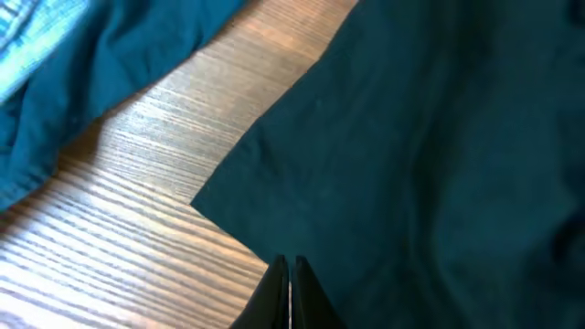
Q: From which side should air be blown at the shorts near column 439, row 164 to move it away from the photo's middle, left or right?
A: left
Q: To set a sponge in the same half of the image as the part of the shorts near column 439, row 164, should the robot put it in the right or left half?
A: right
